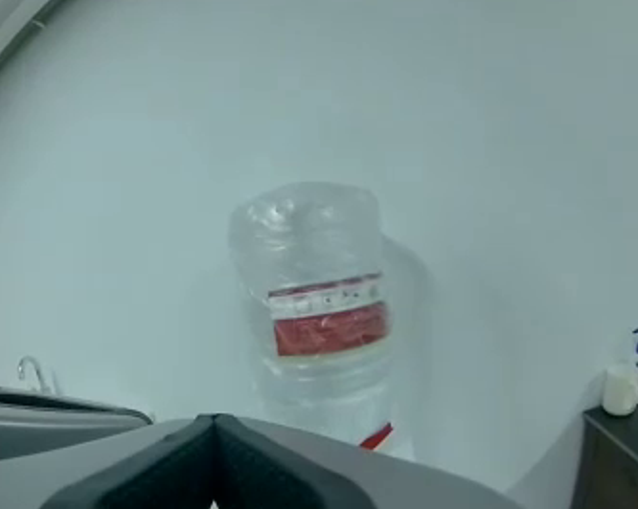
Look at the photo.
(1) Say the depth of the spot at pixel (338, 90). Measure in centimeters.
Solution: Looks like 68.9 centimetres.
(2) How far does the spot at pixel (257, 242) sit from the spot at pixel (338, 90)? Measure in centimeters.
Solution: That's roughly 47.8 centimetres.
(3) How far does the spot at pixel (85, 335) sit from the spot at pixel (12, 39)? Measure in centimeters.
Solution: About 173.7 centimetres, straight-line.
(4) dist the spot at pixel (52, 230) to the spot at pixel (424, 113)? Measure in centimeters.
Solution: My estimate is 126.7 centimetres.
